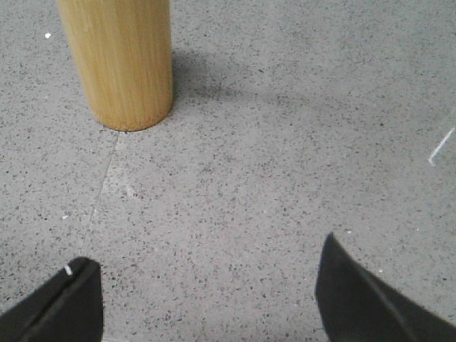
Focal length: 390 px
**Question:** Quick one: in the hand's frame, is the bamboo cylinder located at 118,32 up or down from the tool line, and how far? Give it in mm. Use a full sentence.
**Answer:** The gripper's vertical error to the bamboo cylinder located at 118,32, expressed in its own frame, is 68 mm up.

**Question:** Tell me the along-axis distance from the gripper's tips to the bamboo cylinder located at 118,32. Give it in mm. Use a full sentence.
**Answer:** Moving straight along its axis, the tool tip reaches the level of the bamboo cylinder located at 118,32 after 187 mm.

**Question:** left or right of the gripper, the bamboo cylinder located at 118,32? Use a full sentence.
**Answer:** In this image, the bamboo cylinder located at 118,32 sits on the gripper's left.

